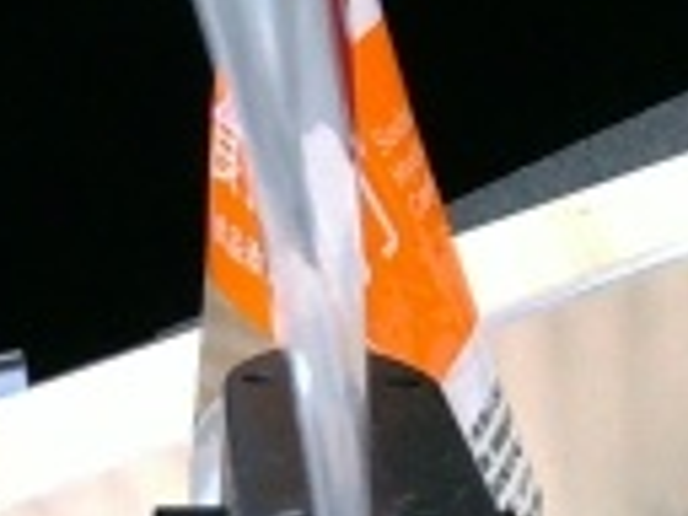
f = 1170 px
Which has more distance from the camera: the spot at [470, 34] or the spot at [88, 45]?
The spot at [470, 34].
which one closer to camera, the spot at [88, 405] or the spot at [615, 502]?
The spot at [615, 502].
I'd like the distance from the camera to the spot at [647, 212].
36.1 cm.
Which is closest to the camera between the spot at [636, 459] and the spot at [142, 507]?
The spot at [142, 507].
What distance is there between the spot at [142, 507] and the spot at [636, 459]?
10.6 cm.
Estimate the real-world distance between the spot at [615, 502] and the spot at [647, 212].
12.7 cm.
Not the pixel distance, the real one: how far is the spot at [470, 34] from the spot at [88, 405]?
72.1 cm.
